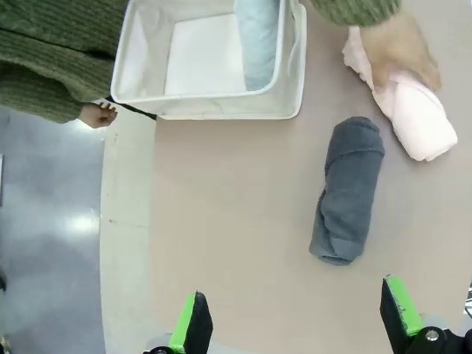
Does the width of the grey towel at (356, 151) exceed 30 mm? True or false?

True

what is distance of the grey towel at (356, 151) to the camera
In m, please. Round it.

Close to 0.41 m.

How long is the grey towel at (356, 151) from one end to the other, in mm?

Looks like 208 mm.

